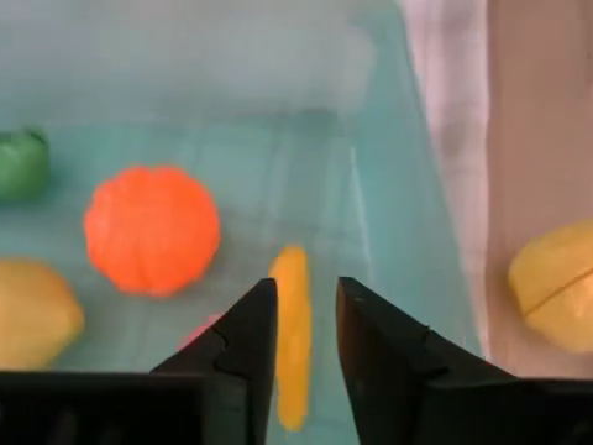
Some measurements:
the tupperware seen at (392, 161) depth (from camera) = 19.8cm.
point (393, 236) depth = 18.2cm.
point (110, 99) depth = 20.1cm.
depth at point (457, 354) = 6.6cm.
